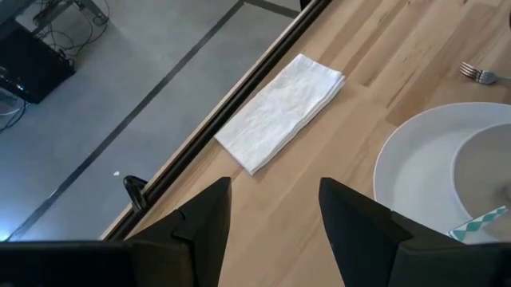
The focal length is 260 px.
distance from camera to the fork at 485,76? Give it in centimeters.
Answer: 40 centimeters from the camera.
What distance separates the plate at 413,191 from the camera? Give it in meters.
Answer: About 0.36 meters from the camera.
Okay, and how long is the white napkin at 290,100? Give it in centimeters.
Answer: Best guess, 24 centimeters.
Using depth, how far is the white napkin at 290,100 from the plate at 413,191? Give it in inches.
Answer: It comes to 10 inches.
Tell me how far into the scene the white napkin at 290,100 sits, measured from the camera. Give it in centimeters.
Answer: Approximately 47 centimeters.
